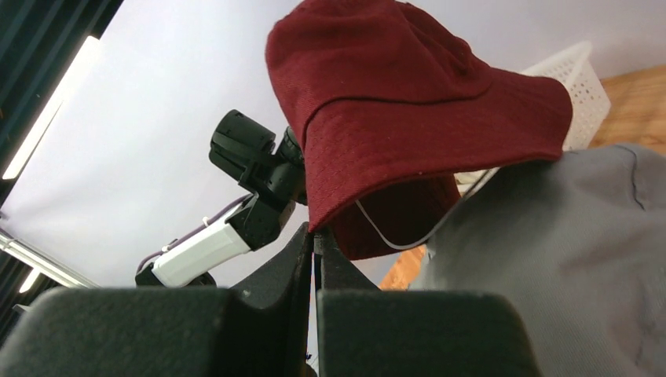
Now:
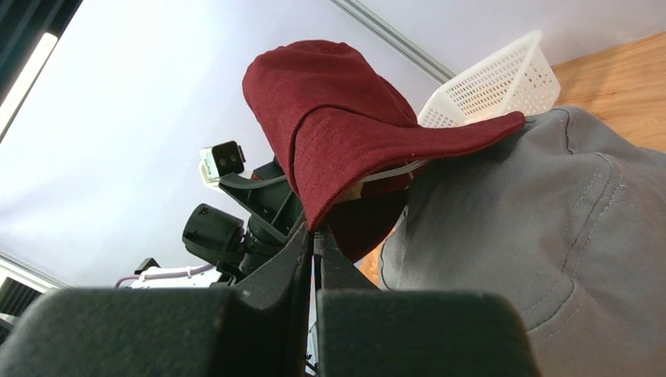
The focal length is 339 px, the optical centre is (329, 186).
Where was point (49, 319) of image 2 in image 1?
on the gripper
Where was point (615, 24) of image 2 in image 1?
out of view
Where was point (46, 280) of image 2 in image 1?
[74, 276]
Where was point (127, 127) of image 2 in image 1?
[155, 131]
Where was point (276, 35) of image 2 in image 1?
hidden
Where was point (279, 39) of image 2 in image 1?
hidden
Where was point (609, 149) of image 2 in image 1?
out of view
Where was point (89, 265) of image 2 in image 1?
[114, 265]
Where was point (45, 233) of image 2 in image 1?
[75, 232]
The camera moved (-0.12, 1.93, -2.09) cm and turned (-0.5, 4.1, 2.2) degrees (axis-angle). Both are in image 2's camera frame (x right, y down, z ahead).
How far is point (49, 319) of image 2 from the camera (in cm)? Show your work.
In image 1: it moves with the camera, so can't triangulate
Depth by eye ≈ 3.2 cm
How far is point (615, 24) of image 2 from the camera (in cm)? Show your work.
In image 1: out of view, so can't triangulate
Depth by eye ≈ 48.0 cm
